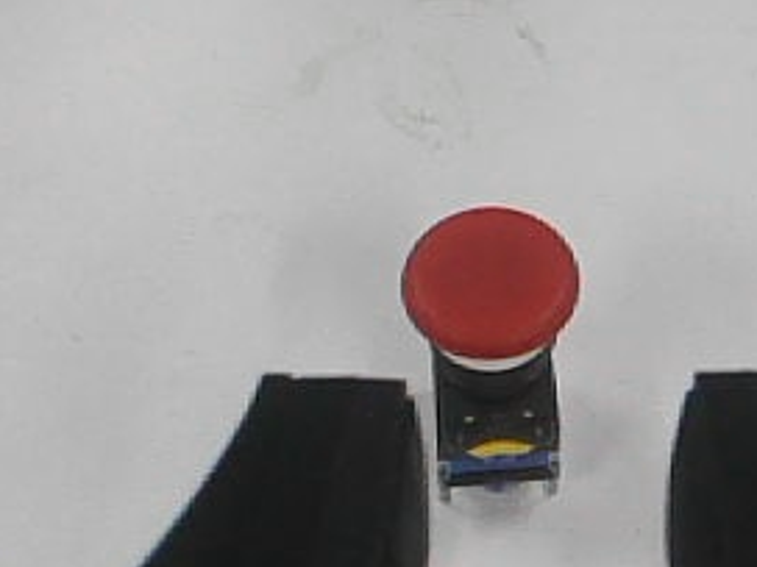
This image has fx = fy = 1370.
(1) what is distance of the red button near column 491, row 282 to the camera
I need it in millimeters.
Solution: 297 millimeters from the camera.
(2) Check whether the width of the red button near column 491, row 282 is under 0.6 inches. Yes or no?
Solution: No.
